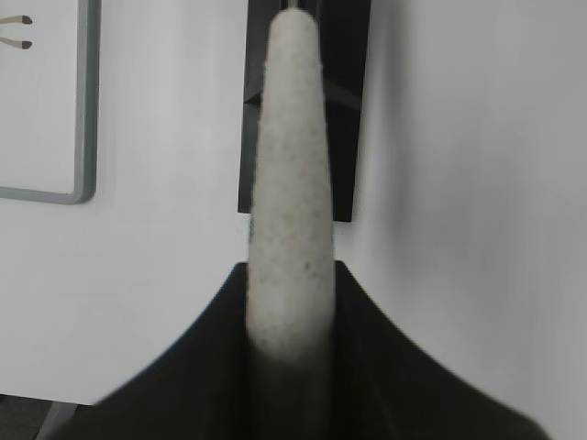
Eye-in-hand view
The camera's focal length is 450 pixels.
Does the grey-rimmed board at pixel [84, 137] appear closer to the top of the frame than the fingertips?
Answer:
Yes.
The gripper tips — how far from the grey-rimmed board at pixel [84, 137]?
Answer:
About 9.5 in from the grey-rimmed board at pixel [84, 137].
